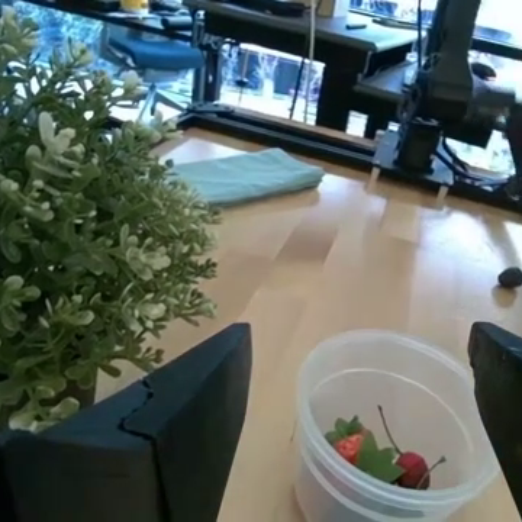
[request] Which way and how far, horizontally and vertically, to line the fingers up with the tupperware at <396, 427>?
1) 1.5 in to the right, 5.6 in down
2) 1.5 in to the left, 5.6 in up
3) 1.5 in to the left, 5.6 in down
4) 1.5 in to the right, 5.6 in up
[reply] 1
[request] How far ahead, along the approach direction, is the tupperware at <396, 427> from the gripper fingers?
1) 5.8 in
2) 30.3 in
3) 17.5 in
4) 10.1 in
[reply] 1
